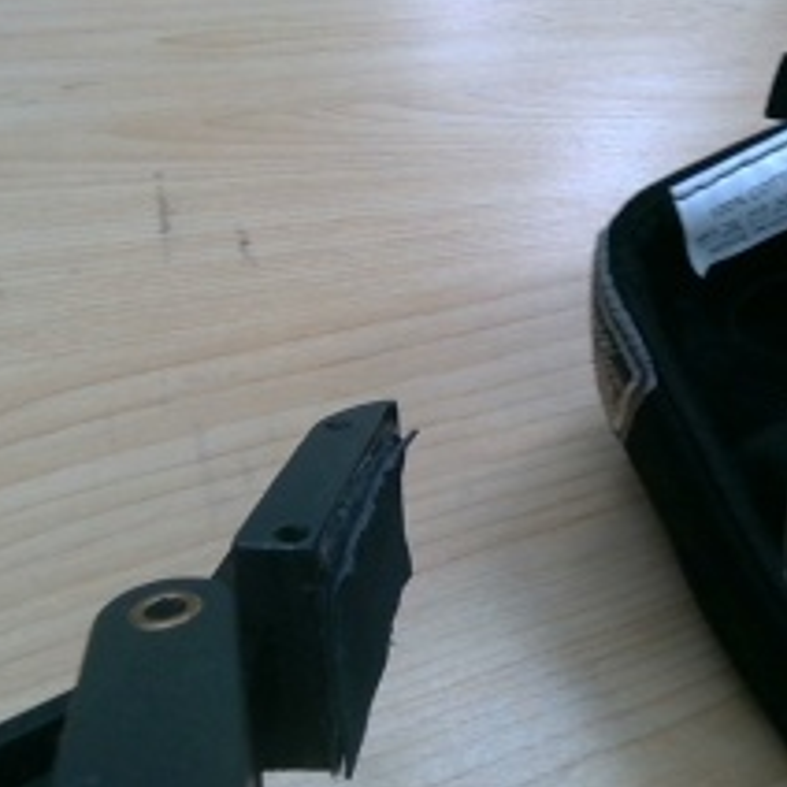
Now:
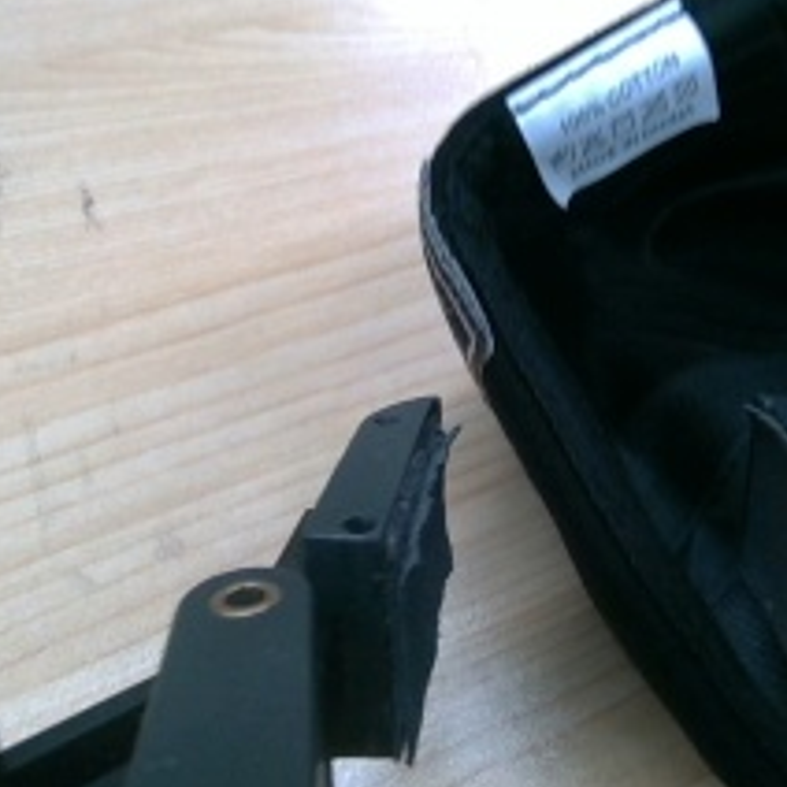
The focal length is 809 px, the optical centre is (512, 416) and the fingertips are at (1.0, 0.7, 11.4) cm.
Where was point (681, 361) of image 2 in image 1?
[766, 420]
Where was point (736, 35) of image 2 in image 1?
out of view
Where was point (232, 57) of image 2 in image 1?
[366, 127]
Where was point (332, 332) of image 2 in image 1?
[458, 369]
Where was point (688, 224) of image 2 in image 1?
[773, 303]
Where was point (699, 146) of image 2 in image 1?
out of view
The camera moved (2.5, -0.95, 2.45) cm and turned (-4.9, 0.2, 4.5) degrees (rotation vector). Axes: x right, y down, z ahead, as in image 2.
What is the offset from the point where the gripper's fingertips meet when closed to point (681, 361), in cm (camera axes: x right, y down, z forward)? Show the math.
Same point in image 1: (766, 420)
Lens distortion: small
Without the rotation = (766, 420) rotated by (4.9, -0.2, -4.5) degrees = (761, 331)
Disparity in x = 761 - 681 = 80 px
Pixels from centre = 761 - 512 = 249 px
Depth = (focal length · move right - pixels from centre · move ahead) / disparity = (809 · 2.5 - 249 · 2.45) / 80 = (2022.5 - 610.05) / 80 = 1412.45 / 80 = 17.7 cm
Right of the camera = (x - centre x) · depth / focal length = (681 - 512) · 17.7 / 809 = 3.7 cm
Down from the camera = (y - centre y) · depth / focal length = (361 - 416) · 17.7 / 809 = -1.2 cm
Offset = (right, down, depth) - fingertips = (3.7, -1.2, 17.7) - (1.0, 0.7, 11.4) = (2.7, -1.9, 6.3) cm
Between the fingers? no
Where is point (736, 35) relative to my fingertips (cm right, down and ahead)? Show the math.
Same point in image 1: out of view, so can't triangulate
Depth ≈ 12.1 cm
Right of the camera = (x - centre x) · depth / focal length = (736 - 512) · 12.1 / 809 = 3.4 cm
Down from the camera = (y - centre y) · depth / focal length = (35 - 416) · 12.1 / 809 = -5.7 cm
Offset = (right, down, depth) - fingertips = (3.4, -5.7, 12.1) - (1.0, 0.7, 11.4) = (2.4, -6.4, 0.7) cm
Between the fingers? no
